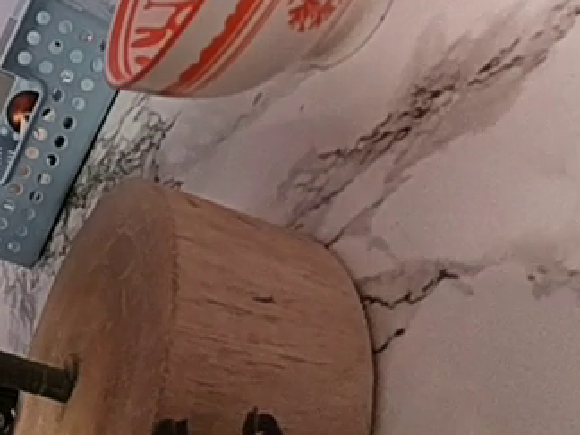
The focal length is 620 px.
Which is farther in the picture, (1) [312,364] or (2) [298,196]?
(2) [298,196]

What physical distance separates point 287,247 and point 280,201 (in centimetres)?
5.1

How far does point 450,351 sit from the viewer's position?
119mm

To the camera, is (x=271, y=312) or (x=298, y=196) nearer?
(x=271, y=312)

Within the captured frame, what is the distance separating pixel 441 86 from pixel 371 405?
76 mm

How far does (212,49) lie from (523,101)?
0.233 feet

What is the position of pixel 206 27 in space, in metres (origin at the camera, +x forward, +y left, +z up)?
(0.132, 0.018, 0.042)

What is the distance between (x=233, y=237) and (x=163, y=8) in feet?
0.377

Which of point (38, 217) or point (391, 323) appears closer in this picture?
point (391, 323)

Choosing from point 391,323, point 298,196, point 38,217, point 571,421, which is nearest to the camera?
point 571,421

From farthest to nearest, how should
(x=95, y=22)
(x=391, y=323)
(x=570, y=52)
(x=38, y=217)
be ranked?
(x=38, y=217)
(x=95, y=22)
(x=391, y=323)
(x=570, y=52)

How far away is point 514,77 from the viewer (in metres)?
0.126

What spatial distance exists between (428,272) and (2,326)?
446mm

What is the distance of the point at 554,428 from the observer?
0.094 m

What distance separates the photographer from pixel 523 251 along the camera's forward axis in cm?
11.2

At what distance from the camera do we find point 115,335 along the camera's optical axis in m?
0.129

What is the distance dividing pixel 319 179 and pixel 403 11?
5.4 centimetres

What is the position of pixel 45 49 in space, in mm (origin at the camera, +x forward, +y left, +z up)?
(370, 159, 108)

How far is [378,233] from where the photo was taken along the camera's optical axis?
14.8cm

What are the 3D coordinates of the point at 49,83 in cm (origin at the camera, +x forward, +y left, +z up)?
(38.3, 16.0, 8.8)

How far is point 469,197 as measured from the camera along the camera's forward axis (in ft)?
0.418

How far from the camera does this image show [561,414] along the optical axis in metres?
0.094

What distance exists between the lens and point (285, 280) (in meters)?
0.129
